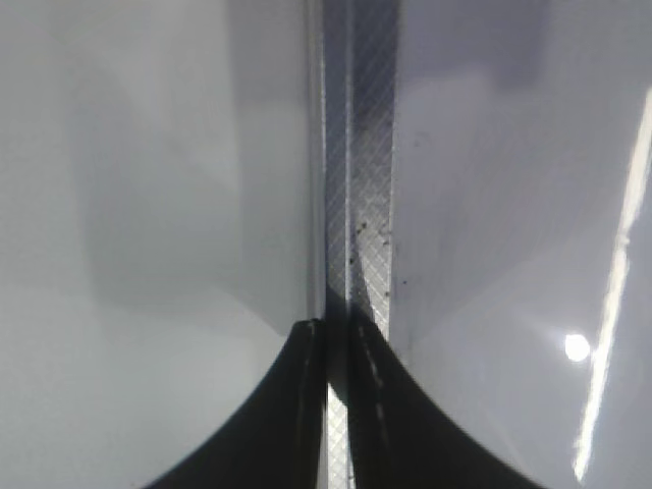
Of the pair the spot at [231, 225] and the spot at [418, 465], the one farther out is the spot at [231, 225].
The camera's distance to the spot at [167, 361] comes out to 0.132 m.
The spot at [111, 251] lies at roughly 0.120 m from the camera.
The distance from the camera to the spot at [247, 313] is 0.132 m.
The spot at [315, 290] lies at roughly 0.135 m from the camera.
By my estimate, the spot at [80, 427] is 0.133 m from the camera.
